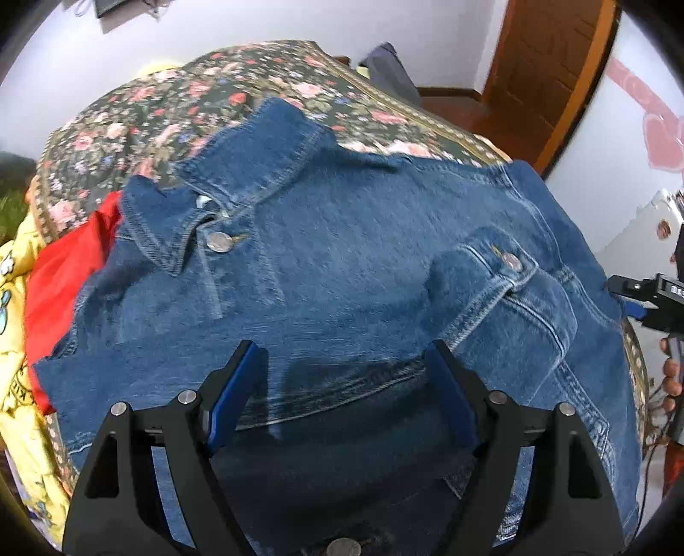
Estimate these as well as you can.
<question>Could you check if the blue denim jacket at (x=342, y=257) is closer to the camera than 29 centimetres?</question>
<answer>yes</answer>
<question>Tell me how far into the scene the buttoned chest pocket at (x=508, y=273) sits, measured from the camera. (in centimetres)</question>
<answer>approx. 13.6 centimetres</answer>
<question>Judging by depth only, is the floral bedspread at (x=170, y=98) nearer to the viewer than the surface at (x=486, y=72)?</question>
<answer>yes</answer>
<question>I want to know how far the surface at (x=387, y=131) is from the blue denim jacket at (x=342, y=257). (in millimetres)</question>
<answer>approx. 223 millimetres</answer>
